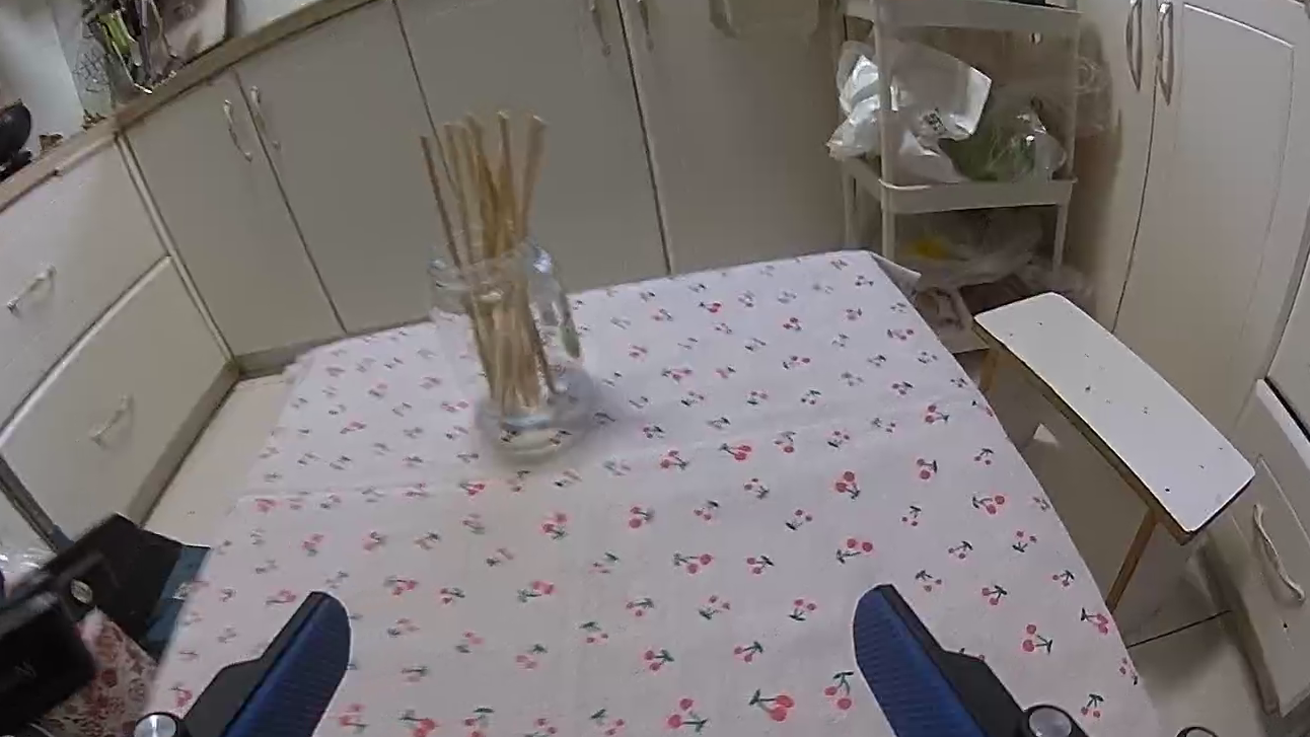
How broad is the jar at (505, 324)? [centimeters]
Approx. 8.1 centimeters.
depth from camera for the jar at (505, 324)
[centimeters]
Approx. 35.9 centimeters.
